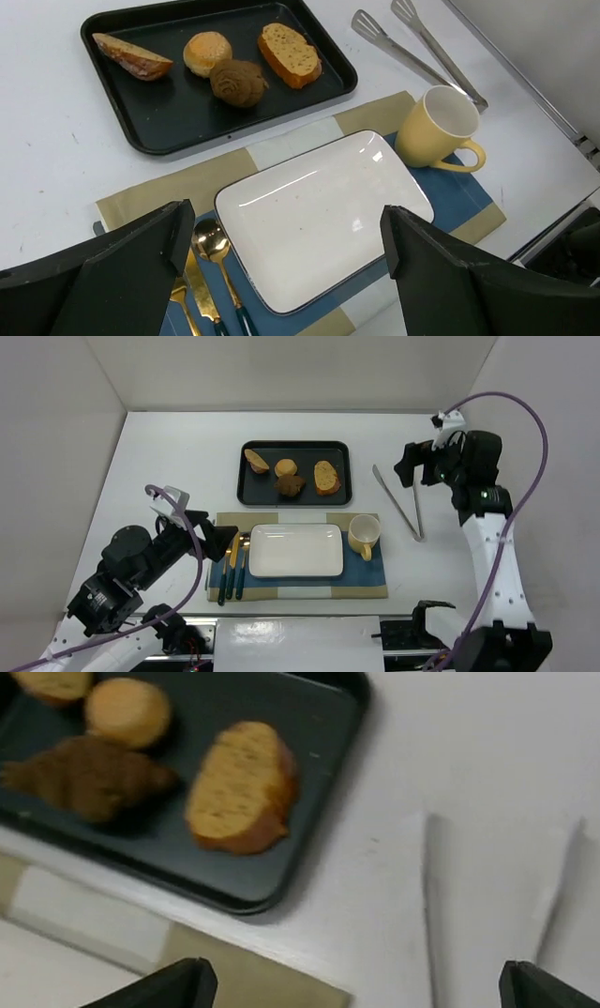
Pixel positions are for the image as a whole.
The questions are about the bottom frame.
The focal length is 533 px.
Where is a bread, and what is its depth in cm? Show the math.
Location: (88, 777)
Opposite edges: (72, 813), (104, 737)
Size in pixels = sqrt((104 - 72)^2 + (813 - 737)^2) = 82 px
True size: about 6.6 cm
Depth = focal length * true size / size in pixels = 533 * 6.6 / 82 = 42.9 cm
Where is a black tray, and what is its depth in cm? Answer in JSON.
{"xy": [230, 680], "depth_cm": 48.3}
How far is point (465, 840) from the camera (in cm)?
42.9
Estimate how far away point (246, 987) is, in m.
0.401
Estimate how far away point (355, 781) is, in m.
0.449
